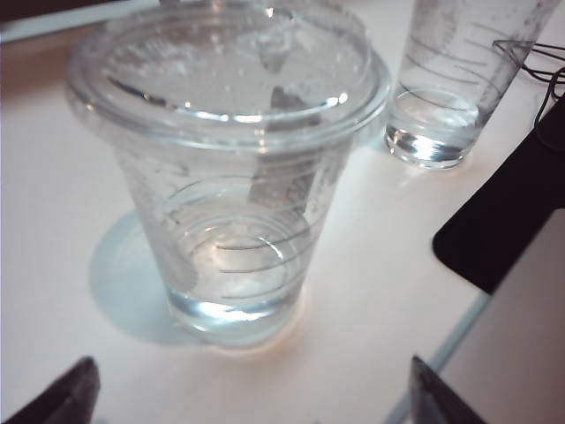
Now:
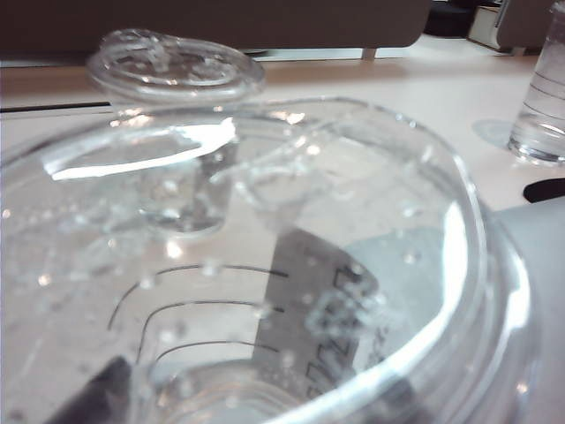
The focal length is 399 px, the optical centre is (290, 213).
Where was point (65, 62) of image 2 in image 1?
out of view
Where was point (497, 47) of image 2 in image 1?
out of view
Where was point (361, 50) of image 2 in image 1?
out of view
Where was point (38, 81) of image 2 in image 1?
out of view
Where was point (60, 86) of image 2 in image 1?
out of view
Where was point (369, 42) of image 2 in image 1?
out of view
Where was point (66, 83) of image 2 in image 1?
out of view
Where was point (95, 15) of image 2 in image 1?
out of view
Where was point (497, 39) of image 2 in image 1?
out of view
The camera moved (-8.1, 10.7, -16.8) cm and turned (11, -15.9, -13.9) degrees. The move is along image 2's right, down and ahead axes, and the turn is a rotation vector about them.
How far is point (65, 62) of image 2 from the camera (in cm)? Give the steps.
Same point in image 1: out of view, so can't triangulate
Depth: about 51.8 cm
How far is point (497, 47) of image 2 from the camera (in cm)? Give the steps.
Same point in image 1: out of view, so can't triangulate
Depth: about 85.7 cm
